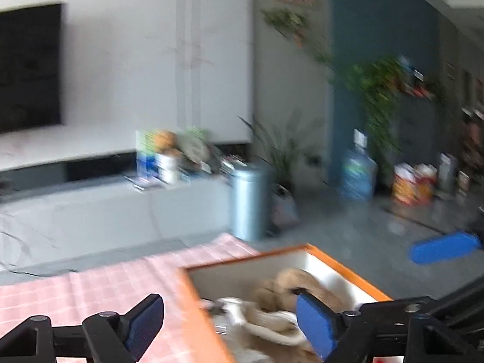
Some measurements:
Considering only the image's vertical axis, the way the orange box at (229, 278) lies from the grey bin at (253, 179) is down.
the depth move for the orange box at (229, 278) to reach the grey bin at (253, 179), relative to the camera, is farther
